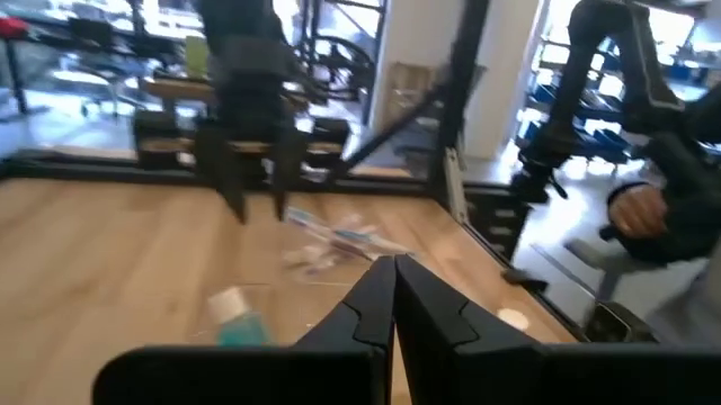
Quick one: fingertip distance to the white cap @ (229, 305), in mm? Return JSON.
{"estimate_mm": 309}
